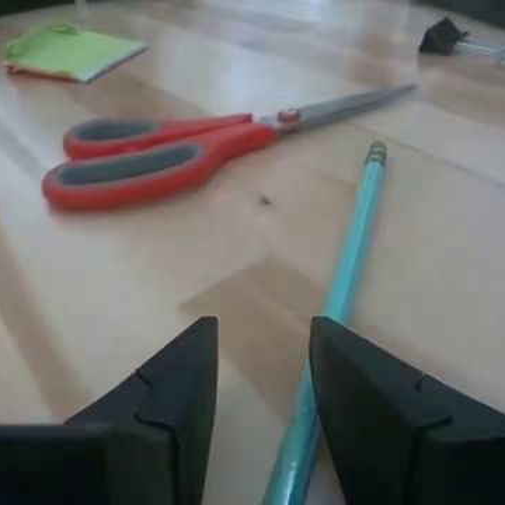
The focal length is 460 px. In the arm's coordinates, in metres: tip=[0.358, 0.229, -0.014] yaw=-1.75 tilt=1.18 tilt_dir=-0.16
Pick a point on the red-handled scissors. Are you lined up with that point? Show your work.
Red-handled scissors: at (143, 160)
Where the gripper would land, going straight down: (265, 361)
Offset right in the picture: about -0.043 m
Offset up in the picture: about 0.097 m
Picture right, in the arm's axes = (cos(yaw), sin(yaw)) = (cos(-1.75), sin(-1.75)) = (-0.178, -0.984)
Picture up, in the arm's axes = (-sin(yaw), cos(yaw)) = (0.984, -0.178)
Move = offset right * picture right + offset up * picture up = -0.043 * (-0.178, -0.984) + 0.097 * (0.984, -0.178) = (0.103, 0.025) m
Target = tip + move = (0.358, 0.229) + (0.103, 0.025) = (0.461, 0.254) m
Distance to move = sqrt(0.103^2 + 0.025^2) = 0.106 m
Lined up (within 0.02 m)? 0.106 >= 0.02, so no
